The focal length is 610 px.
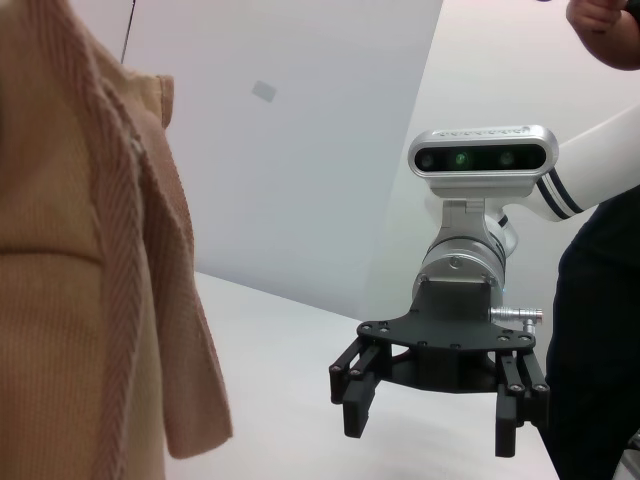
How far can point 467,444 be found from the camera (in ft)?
1.769

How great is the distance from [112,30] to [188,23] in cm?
10.2

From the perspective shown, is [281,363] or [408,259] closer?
[281,363]

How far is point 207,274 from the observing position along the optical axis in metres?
0.935

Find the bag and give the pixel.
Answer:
(70,301)

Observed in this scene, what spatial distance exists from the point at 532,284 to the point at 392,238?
0.378 meters

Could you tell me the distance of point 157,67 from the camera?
86.3 centimetres

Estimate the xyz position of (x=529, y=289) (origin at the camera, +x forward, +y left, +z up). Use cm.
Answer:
(156.5, -55.2, -12.0)

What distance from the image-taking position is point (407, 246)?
1539 mm

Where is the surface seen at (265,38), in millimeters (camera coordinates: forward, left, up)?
(861, 67, 287)

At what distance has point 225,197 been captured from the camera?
907 millimetres

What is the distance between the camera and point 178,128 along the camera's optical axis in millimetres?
883

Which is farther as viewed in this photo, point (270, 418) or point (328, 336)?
point (328, 336)

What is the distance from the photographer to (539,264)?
61.17 inches

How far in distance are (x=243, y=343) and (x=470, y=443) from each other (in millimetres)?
248

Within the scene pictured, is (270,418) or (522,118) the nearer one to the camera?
(270,418)

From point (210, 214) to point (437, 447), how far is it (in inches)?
20.37

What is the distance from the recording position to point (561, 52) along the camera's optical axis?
1468mm
